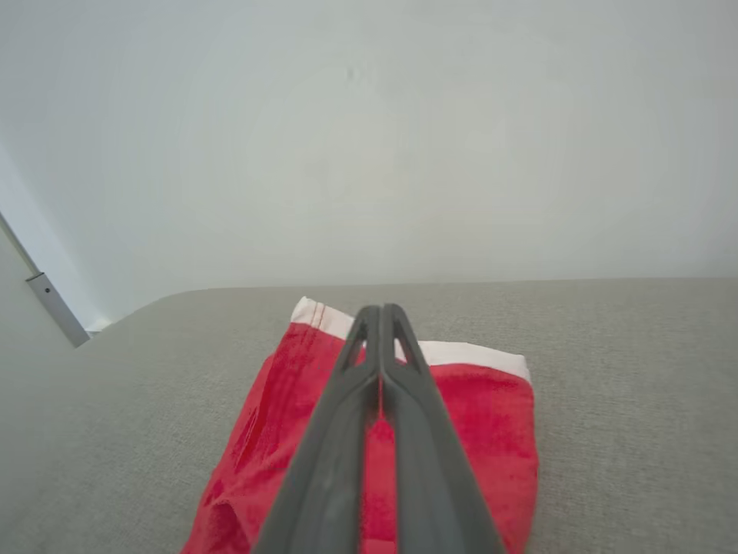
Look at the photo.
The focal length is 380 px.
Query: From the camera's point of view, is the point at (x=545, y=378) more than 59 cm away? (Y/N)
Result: N
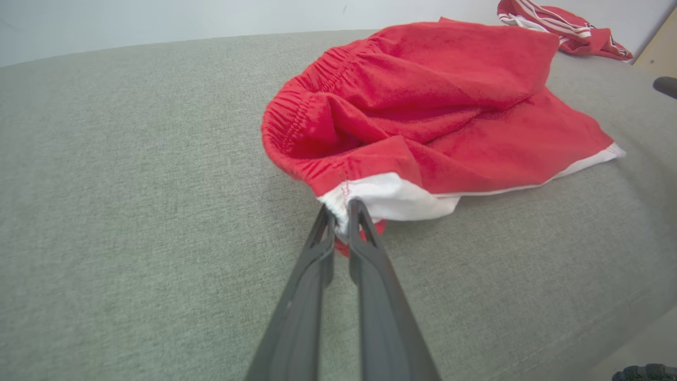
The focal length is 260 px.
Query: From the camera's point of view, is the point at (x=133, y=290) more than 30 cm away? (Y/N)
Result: N
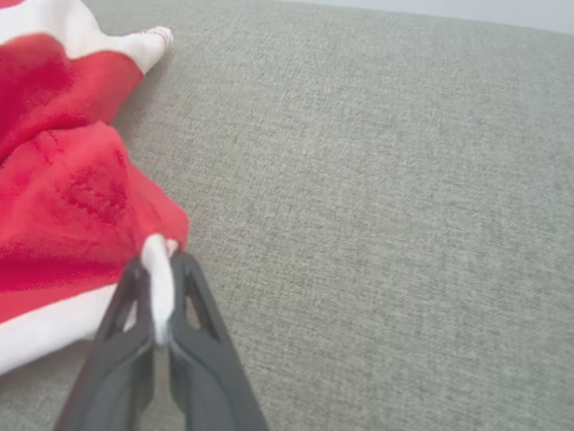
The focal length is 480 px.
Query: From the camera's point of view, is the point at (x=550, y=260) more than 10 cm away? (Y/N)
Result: Y
